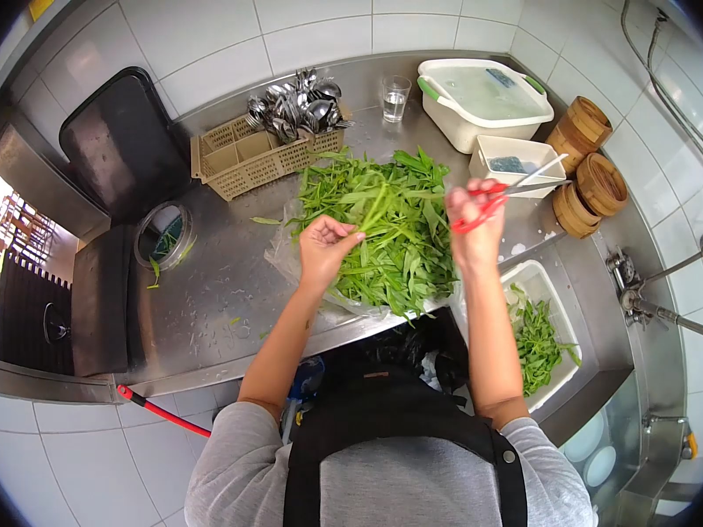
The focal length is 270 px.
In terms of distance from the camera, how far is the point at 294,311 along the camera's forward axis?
0.380 meters

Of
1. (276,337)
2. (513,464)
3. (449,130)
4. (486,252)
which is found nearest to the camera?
(513,464)

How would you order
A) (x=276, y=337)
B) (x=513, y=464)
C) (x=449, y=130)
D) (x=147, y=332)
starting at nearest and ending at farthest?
(x=513, y=464) < (x=276, y=337) < (x=147, y=332) < (x=449, y=130)

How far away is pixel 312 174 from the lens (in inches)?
26.66

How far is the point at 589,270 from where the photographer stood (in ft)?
2.187

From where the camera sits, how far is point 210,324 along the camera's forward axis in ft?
1.859

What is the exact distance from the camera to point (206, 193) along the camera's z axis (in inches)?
27.66

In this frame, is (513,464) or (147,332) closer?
(513,464)

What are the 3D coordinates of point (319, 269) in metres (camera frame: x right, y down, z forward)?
(-0.045, 0.009, 0.383)

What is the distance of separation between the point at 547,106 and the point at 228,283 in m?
1.078

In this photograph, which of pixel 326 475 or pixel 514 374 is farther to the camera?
pixel 514 374

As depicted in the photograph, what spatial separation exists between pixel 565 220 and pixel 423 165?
0.478 m

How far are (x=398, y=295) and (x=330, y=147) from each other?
419mm

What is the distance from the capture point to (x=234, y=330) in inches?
22.33

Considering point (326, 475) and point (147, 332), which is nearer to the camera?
point (326, 475)

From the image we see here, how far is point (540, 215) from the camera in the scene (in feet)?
2.123

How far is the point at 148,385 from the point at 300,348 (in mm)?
463

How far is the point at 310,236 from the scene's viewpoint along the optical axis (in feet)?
1.271

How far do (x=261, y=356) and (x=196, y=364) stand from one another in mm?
310

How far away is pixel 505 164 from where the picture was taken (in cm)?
63.7

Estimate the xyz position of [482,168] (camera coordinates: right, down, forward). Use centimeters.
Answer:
(32.9, -24.0, 59.5)

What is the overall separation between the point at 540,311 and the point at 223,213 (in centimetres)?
99.9

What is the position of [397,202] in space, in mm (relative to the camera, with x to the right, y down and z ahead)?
(91, -120, 522)
